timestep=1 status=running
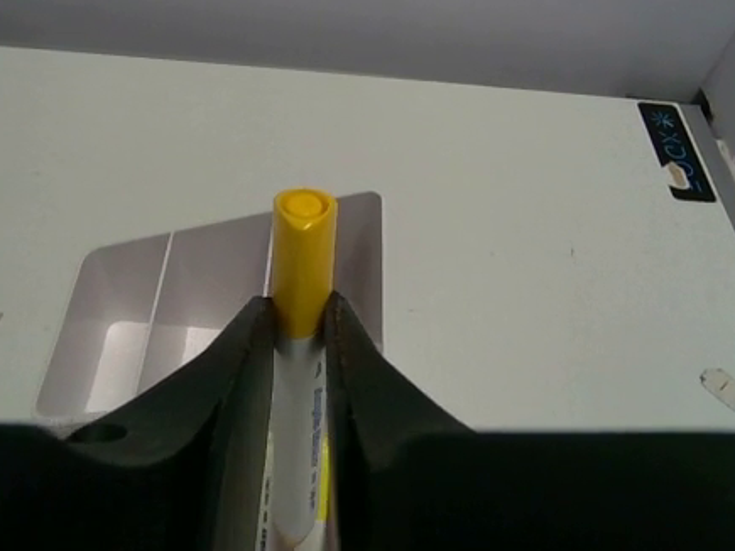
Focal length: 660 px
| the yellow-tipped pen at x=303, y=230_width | 12 mm |
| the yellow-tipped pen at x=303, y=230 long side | 33 mm |
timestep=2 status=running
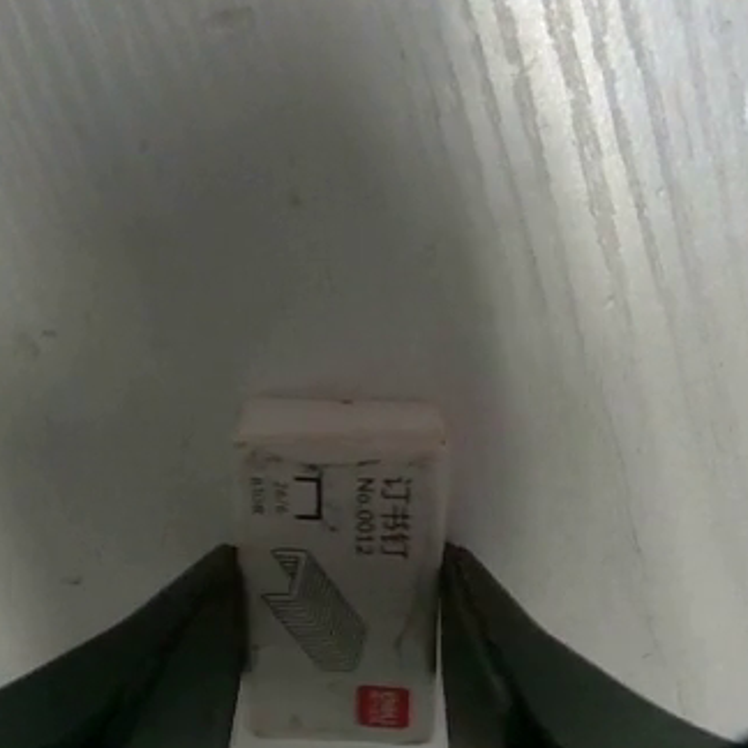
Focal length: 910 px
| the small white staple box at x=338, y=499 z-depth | 129 mm |
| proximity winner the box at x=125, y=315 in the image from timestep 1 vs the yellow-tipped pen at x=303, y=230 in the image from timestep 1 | the yellow-tipped pen |
